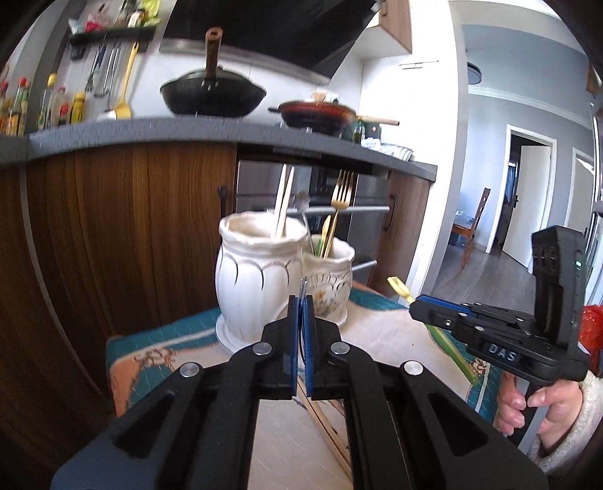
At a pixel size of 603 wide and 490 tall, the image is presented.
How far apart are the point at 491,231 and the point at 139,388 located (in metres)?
4.017

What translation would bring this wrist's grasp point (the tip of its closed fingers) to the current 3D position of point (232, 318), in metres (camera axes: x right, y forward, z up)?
(-0.066, 0.089, -0.037)

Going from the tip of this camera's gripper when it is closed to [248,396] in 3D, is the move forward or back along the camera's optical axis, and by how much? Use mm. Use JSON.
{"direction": "back", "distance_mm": 76}

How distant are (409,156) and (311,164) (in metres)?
0.685

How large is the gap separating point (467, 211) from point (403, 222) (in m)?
2.867

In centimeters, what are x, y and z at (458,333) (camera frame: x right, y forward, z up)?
(11.6, 13.0, -6.2)

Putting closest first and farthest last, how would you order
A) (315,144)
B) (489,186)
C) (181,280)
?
(181,280) → (315,144) → (489,186)

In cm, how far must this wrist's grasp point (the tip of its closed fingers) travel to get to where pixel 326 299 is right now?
13.9

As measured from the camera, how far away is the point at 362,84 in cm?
123.5

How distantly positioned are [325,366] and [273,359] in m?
0.019

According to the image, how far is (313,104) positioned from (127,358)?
88.7 centimetres

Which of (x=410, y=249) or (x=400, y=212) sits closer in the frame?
(x=400, y=212)

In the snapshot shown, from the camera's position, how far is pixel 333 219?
30.9 cm

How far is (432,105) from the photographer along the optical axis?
3.036 feet

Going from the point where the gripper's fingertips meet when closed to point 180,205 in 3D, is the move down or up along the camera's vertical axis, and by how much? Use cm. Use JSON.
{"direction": "up", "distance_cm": 11.7}

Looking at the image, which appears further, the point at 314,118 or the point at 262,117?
the point at 262,117

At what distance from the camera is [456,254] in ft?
8.029

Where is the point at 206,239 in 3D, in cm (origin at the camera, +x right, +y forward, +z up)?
(-19.7, 47.3, 1.6)

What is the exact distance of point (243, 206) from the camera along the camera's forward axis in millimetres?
500

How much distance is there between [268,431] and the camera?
16.2 centimetres

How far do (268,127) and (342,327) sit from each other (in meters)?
0.402

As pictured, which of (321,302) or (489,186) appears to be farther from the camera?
(489,186)

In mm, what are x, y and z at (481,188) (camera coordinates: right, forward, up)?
(2753, 2617, 887)

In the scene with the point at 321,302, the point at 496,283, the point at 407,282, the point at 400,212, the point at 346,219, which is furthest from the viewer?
the point at 496,283

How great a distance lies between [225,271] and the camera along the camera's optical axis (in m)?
0.204

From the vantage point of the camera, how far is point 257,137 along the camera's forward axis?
16.92 inches

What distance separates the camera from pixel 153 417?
4.4cm
